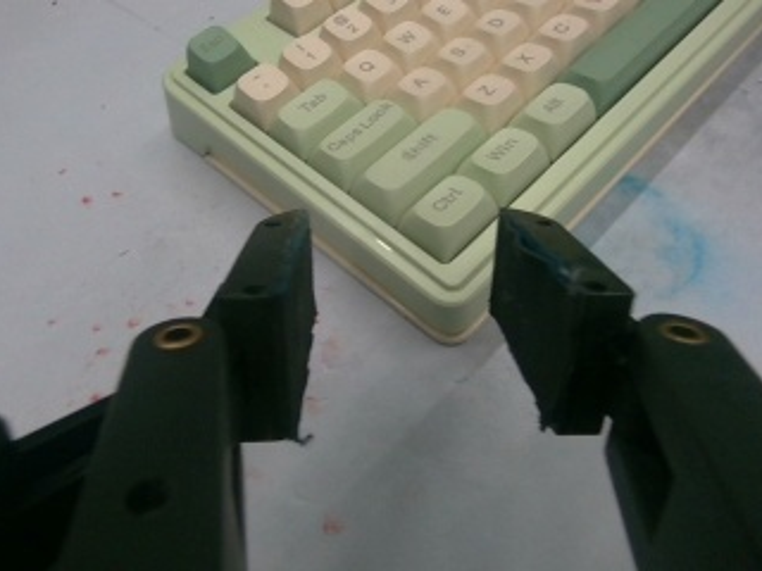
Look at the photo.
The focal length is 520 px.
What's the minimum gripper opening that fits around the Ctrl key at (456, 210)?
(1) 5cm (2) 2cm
2
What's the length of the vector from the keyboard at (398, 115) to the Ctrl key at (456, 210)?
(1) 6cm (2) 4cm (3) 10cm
2
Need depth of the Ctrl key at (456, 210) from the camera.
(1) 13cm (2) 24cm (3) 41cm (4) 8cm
1
